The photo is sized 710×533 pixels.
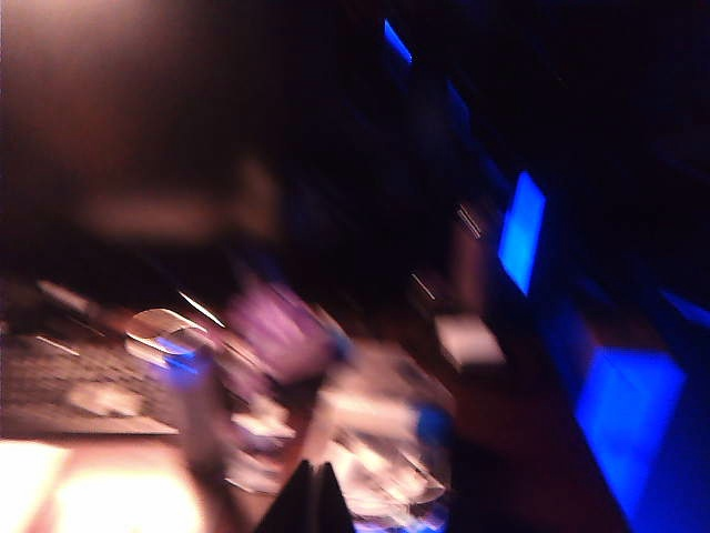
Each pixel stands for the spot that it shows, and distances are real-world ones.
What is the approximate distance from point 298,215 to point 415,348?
0.36 meters

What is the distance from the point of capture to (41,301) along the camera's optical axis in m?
0.91

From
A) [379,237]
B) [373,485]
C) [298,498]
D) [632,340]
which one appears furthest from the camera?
[379,237]

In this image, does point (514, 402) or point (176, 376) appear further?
point (514, 402)

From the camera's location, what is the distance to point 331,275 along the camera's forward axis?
1080 millimetres

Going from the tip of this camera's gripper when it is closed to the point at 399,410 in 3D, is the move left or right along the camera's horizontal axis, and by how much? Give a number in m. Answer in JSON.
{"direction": "right", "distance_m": 0.053}

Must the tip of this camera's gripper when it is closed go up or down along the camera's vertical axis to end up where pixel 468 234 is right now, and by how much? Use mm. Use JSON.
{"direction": "up", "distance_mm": 93}

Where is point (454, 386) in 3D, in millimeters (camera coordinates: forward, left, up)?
(799, -142, -189)

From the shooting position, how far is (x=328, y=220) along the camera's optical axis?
41.99 inches

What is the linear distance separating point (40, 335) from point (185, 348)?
1.414 ft

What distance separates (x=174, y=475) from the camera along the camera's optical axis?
666 millimetres

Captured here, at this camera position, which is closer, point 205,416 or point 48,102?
point 205,416

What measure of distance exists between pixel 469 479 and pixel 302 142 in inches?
25.79

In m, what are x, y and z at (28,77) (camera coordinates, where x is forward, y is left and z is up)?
(0.758, 0.506, 0.287)

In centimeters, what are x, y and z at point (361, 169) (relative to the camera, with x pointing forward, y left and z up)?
(103.6, 0.7, 20.3)

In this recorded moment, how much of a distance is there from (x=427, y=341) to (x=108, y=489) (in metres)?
0.53

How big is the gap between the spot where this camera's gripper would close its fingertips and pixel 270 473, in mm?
627

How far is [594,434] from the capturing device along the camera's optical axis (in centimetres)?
87.8

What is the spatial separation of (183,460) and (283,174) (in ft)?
1.75

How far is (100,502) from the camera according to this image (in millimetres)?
627

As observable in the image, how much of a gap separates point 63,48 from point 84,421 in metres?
0.55

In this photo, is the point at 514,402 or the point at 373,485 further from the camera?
the point at 514,402

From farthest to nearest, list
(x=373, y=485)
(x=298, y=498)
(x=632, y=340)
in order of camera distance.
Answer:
(x=632, y=340) > (x=373, y=485) > (x=298, y=498)

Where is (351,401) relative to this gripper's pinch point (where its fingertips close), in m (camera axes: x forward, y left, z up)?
(0.538, 0.008, -0.130)

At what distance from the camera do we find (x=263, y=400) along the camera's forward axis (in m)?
0.77

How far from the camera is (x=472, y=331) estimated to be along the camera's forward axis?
87.7 cm

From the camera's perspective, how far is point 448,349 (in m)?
0.86
